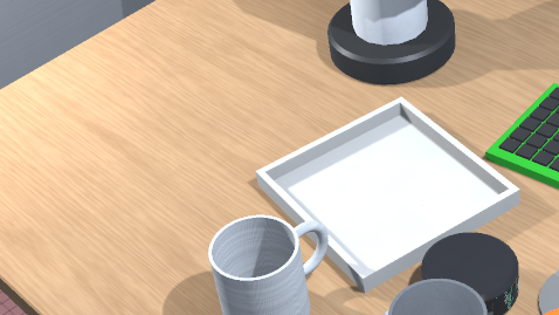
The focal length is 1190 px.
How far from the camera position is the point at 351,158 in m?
1.219

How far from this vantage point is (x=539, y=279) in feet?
3.495

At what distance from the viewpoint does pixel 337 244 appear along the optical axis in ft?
3.629

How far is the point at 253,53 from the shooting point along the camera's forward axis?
138.9cm

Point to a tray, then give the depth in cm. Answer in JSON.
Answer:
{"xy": [387, 191], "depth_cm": 117.5}

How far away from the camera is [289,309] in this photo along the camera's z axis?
3.391 ft

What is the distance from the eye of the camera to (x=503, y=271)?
3.384 feet

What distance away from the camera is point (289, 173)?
1215 millimetres

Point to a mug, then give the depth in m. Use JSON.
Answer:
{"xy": [274, 294], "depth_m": 1.013}

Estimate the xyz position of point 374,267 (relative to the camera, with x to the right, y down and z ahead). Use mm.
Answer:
(86, 99, 1077)

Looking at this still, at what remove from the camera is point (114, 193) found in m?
1.233
